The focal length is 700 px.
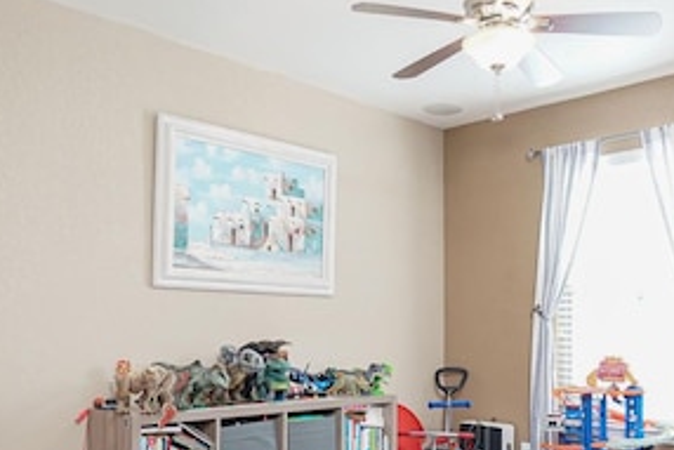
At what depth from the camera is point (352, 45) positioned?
3887mm

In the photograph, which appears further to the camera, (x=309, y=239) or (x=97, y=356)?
(x=309, y=239)

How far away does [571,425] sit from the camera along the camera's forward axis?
13.4 ft

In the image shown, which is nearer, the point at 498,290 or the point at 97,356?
the point at 97,356

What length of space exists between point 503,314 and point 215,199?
212 centimetres

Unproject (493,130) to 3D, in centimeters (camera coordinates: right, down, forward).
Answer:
(112, -65, 501)

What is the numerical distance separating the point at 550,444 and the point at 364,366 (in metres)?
1.29

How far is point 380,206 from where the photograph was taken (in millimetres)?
4848

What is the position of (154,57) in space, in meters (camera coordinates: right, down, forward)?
(-0.91, -0.83, 3.84)

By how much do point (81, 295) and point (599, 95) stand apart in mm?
3258

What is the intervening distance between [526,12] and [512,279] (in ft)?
7.76

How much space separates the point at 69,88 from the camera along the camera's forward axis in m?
3.52

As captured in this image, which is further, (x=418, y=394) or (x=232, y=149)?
(x=418, y=394)

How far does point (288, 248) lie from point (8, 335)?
1599 millimetres

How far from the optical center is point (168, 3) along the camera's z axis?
11.5 feet

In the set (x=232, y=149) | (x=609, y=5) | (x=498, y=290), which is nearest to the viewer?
(x=609, y=5)

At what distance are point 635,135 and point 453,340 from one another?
1.88m

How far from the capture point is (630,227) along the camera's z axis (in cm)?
425

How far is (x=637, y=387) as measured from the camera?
12.8 ft

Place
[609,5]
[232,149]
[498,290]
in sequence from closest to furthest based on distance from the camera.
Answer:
[609,5]
[232,149]
[498,290]

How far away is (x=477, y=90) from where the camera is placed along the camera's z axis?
449 centimetres

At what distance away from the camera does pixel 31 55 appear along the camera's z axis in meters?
3.43

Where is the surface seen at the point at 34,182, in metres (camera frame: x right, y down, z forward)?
(-1.35, -0.17, 3.36)
